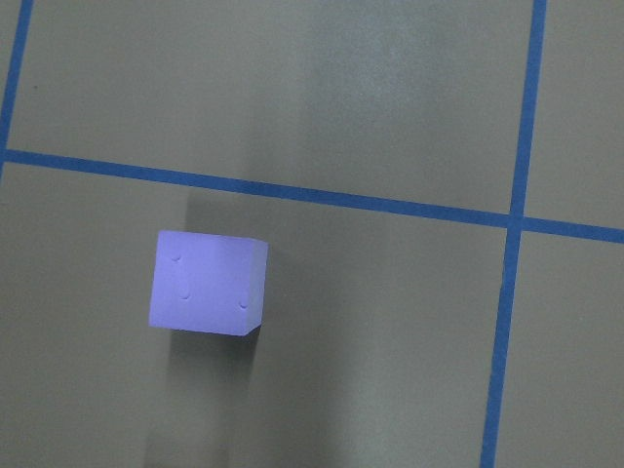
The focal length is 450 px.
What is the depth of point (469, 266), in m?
0.337
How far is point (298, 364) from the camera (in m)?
0.338
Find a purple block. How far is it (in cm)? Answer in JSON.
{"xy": [209, 277], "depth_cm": 28.7}
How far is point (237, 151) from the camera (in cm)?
35.2
